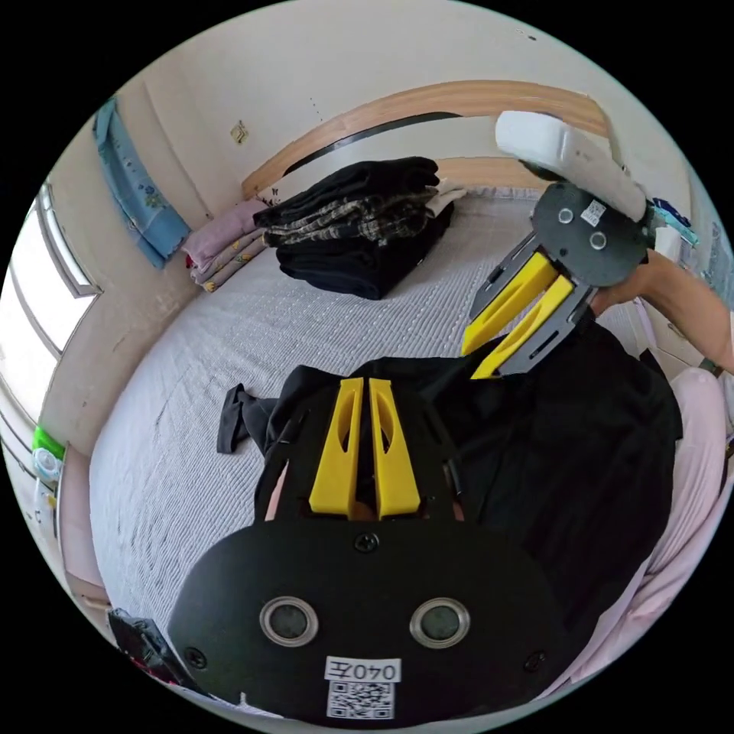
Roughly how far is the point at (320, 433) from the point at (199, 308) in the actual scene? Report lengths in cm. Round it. 134 centimetres
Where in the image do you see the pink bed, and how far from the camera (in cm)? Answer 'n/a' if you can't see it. n/a
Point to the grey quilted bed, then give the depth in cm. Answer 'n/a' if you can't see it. (267, 328), 52 centimetres
